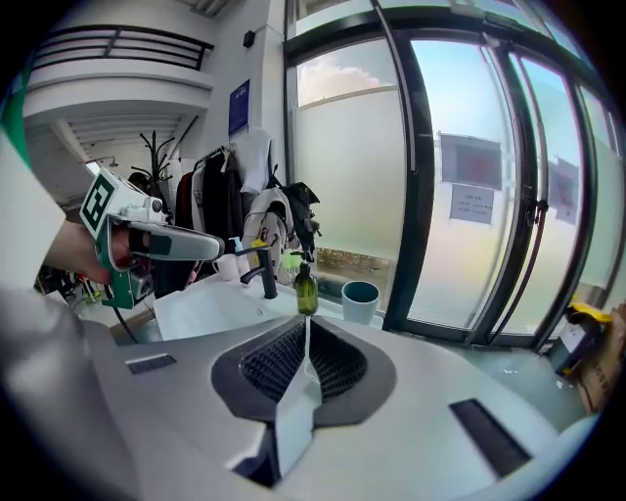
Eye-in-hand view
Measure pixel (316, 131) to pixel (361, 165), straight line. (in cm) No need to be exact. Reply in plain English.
Close to 49 cm.

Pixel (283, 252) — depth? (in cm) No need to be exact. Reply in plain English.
70 cm or so.

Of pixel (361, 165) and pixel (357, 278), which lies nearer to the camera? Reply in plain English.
The closer one is pixel (361, 165).

